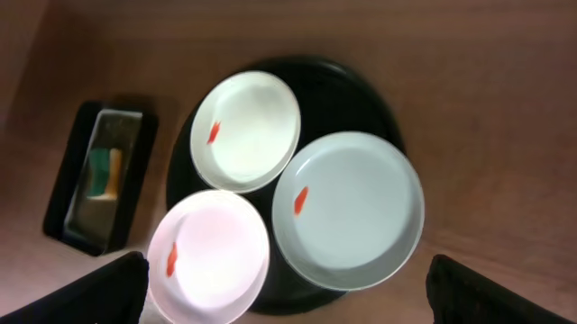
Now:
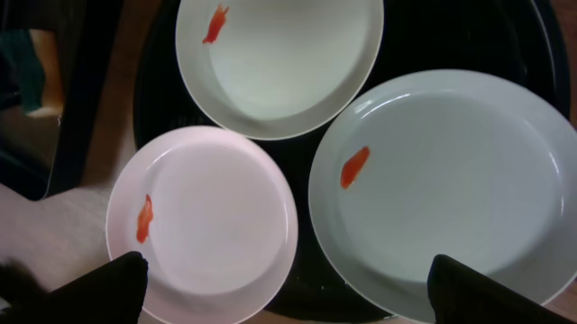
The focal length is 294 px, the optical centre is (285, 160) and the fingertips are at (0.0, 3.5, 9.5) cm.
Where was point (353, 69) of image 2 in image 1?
[291, 141]
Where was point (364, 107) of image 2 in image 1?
[299, 162]
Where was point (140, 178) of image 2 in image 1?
[169, 231]
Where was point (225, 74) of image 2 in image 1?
[221, 158]
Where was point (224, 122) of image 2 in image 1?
[220, 186]
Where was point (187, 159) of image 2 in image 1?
[199, 215]
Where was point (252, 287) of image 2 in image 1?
[244, 296]
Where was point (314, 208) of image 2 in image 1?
[278, 232]
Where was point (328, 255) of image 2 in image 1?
[291, 261]
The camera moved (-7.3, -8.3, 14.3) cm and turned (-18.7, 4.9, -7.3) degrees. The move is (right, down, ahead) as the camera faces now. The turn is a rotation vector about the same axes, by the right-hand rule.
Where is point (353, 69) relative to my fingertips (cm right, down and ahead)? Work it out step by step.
In image 1: (291, 141)
Lens distortion: small
Without the rotation = (291, 141) rotated by (18.7, -4.9, 7.3) degrees = (274, 38)
Shift in x = 274 - 353 = -79 px
Pixels from centre = 274 - 285 = -11 px
Depth = (focal length · move right - pixels from centre · move ahead) / shift = (294 · (-7.3) - (-11) · 14.3) / (-79) = (-2146.2 - (-157.3)) / (-79) = -1988.9 / (-79) = 25.2 cm
Right of the camera = (x - centre x) · depth / focal length = (353 - 285) · 25.2 / 294 = 5.8 cm
Down from the camera = (y - centre y) · depth / focal length = (69 - 160) · 25.2 / 294 = -7.8 cm
Offset = (right, down, depth) - fingertips = (5.8, -7.8, 25.2) - (0.0, 3.5, 9.5) = (5.8, -11.3, 15.7) cm
If I closed now, would that point be between the fingertips? no
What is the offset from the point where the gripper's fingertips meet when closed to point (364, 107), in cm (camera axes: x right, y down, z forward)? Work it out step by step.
In image 1: (299, 162)
Lens distortion: small
Without the rotation = (299, 162) rotated by (18.7, -4.9, 7.3) degrees = (280, 63)
Shift in x = 280 - 364 = -84 px
Pixels from centre = 280 - 285 = -5 px
Depth = (focal length · move right - pixels from centre · move ahead) / shift = (294 · (-7.3) - (-5) · 14.3) / (-84) = (-2146.2 - (-71.5)) / (-84) = -2074.7 / (-84) = 24.7 cm
Right of the camera = (x - centre x) · depth / focal length = (364 - 285) · 24.7 / 294 = 6.6 cm
Down from the camera = (y - centre y) · depth / focal length = (107 - 160) · 24.7 / 294 = -4.5 cm
Offset = (right, down, depth) - fingertips = (6.6, -4.5, 24.7) - (0.0, 3.5, 9.5) = (6.6, -8.0, 15.2) cm
If I closed now, would that point be between the fingertips? no
